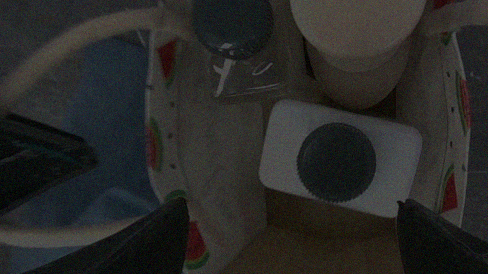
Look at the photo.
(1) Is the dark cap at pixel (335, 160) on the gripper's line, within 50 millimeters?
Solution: Yes.
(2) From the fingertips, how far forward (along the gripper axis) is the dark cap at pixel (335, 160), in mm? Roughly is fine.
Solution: It's 33 millimeters.
